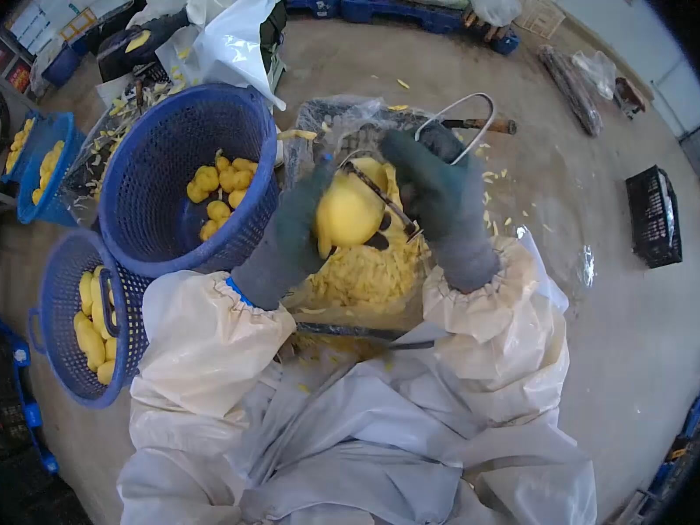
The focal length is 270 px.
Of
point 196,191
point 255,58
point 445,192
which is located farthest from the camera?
point 196,191

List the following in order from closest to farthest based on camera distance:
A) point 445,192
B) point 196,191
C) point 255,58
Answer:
point 445,192
point 255,58
point 196,191

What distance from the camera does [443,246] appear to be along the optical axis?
22.3cm

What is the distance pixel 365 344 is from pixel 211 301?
0.44 meters

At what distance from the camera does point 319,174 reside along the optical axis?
0.704 ft

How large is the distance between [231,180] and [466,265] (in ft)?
2.28

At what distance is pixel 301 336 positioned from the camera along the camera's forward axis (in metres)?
0.71

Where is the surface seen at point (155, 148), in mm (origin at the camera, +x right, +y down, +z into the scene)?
(-518, -313, 536)

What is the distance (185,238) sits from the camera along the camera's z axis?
74.9cm

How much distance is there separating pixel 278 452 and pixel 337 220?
13.22 inches

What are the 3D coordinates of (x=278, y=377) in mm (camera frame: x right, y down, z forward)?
(-104, 171, 363)

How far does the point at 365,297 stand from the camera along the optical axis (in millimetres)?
678

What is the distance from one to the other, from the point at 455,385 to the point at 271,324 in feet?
0.82

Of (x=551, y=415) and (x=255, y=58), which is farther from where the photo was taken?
(x=255, y=58)

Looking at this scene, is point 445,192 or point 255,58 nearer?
point 445,192

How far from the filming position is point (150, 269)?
39.2 centimetres

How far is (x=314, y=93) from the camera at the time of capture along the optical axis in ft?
2.76

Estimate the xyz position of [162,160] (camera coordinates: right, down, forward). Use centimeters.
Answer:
(-52.6, -29.3, 58.5)

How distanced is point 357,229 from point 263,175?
0.27 metres

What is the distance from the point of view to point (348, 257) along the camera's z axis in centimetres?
68.1

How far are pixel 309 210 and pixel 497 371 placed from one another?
0.769ft

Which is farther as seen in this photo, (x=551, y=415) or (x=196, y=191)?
(x=196, y=191)

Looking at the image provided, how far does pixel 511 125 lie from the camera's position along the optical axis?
1.199 feet
